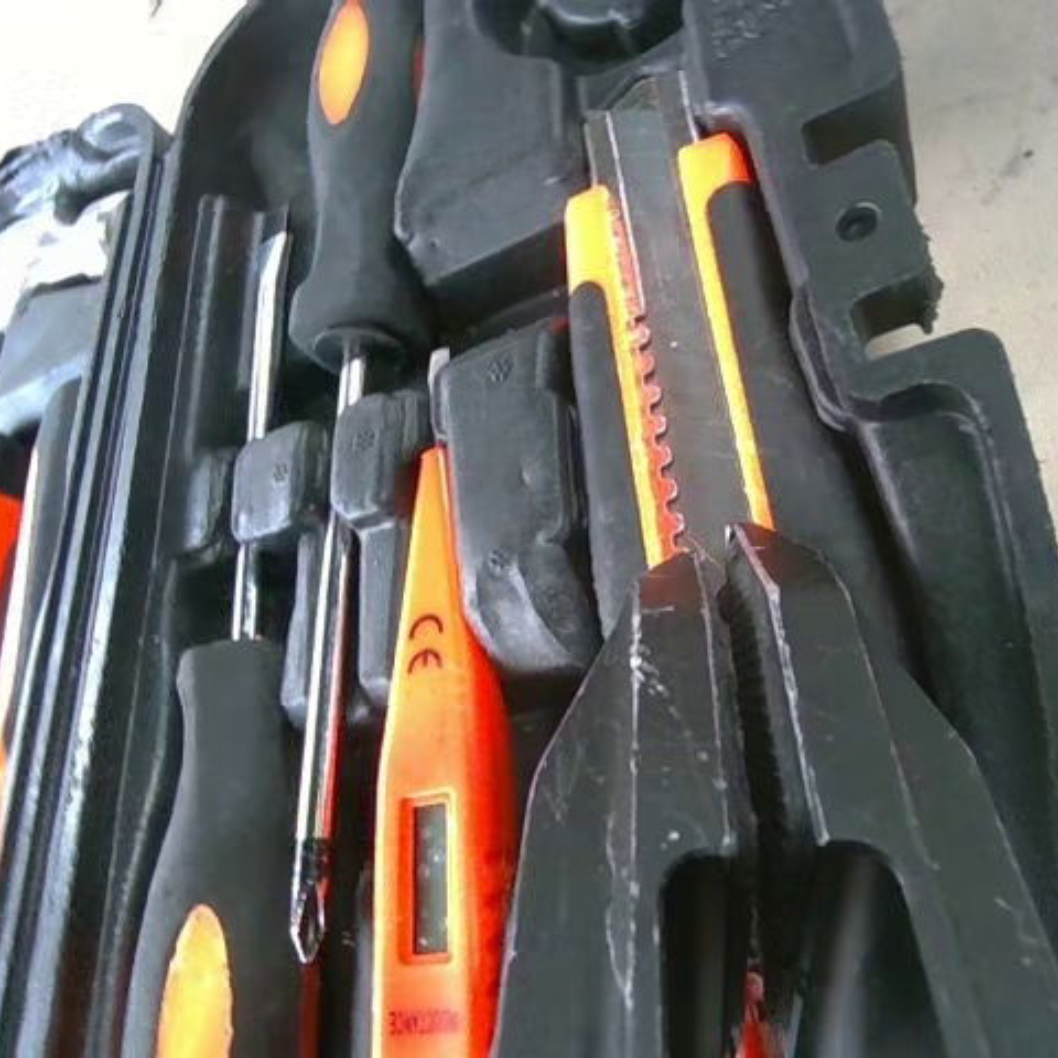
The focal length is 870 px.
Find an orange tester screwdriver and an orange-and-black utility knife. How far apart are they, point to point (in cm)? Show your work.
Orange tester screwdriver: pixel (433, 726), depth ≈ 11.3 cm
Orange-and-black utility knife: pixel (664, 375), depth ≈ 11.3 cm
Offset across the image ≈ 5.5 cm
Depth offset = 11.3 − 11.3 = 0.0 cm
Total distance = √(offset across the image² + depth offset²) = √(5.5² + 0.0²) = 5.5 cm
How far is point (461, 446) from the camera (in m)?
0.124
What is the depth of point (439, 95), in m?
0.154
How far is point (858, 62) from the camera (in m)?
0.110
